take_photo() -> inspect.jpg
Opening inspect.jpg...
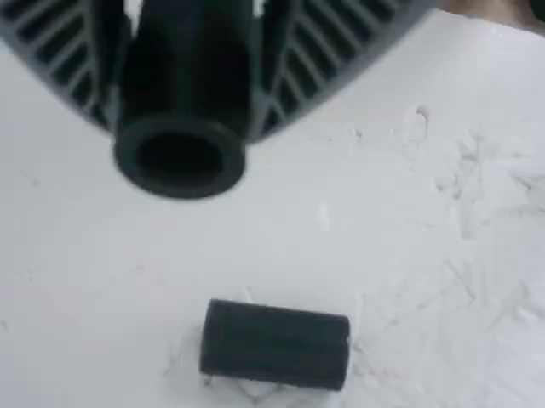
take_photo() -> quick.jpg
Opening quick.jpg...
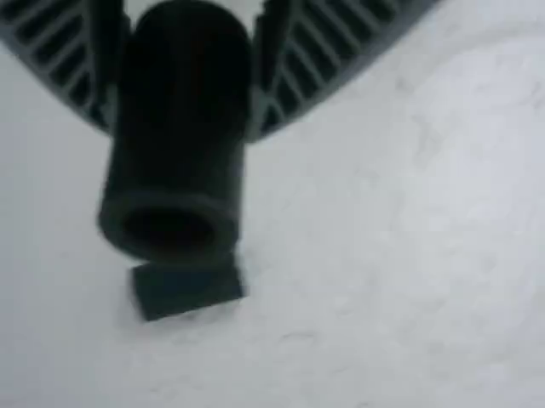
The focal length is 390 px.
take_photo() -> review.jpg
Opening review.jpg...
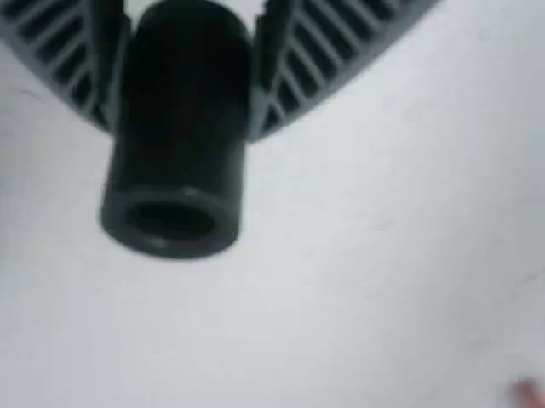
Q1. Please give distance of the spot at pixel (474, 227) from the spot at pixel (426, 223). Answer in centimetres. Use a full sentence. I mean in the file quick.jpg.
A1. The spot at pixel (426, 223) lies at a distance from the spot at pixel (474, 227) of about 3.0 cm.

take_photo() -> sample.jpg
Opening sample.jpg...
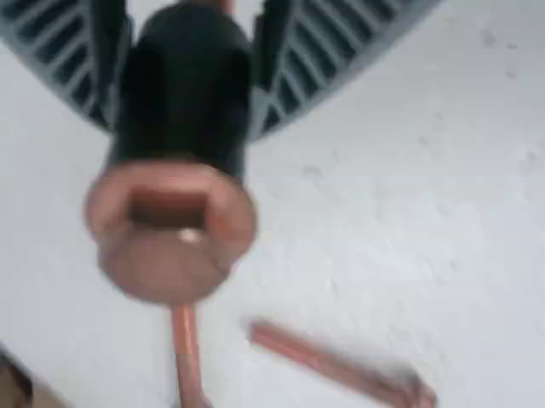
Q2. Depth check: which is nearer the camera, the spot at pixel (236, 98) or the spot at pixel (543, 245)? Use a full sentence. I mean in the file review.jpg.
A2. Of the spot at pixel (236, 98) and the spot at pixel (543, 245), the lower depth value goes to the spot at pixel (236, 98).

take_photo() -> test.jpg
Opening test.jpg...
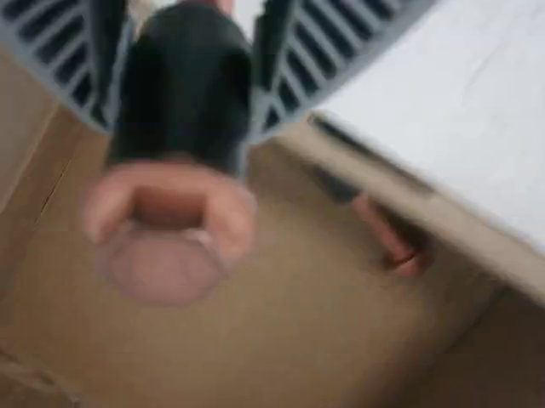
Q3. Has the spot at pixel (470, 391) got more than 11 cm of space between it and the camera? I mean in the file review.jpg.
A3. yep

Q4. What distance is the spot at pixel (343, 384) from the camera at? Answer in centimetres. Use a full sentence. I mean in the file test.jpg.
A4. Seen from the camera, the spot at pixel (343, 384) lies at a depth of 24.0 cm.

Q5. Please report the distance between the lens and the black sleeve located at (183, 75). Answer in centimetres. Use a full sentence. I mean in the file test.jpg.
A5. Relative to the camera, the black sleeve located at (183, 75) sits at a depth of 8.1 cm.

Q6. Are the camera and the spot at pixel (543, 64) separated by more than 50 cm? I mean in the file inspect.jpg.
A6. nope

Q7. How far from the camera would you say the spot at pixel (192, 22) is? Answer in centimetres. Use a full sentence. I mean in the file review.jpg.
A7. From the lens, the spot at pixel (192, 22) is about 11.6 cm away.

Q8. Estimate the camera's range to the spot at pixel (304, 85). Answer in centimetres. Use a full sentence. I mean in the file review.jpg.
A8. The spot at pixel (304, 85) has a depth from the camera of 10.5 cm.

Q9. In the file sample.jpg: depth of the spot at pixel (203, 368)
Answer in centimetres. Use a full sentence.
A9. The spot at pixel (203, 368) is at a depth of 21.0 cm.

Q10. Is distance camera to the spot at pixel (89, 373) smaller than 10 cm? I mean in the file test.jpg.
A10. nope

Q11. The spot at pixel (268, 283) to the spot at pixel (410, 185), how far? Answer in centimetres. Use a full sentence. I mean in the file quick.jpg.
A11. distance from the spot at pixel (268, 283) to the spot at pixel (410, 185) is roughly 11.4 cm

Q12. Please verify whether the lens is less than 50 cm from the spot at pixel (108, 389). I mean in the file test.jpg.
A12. yep

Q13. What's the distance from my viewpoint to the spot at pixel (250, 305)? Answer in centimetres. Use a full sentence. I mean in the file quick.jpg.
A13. From the lens, the spot at pixel (250, 305) is about 26.2 cm away.

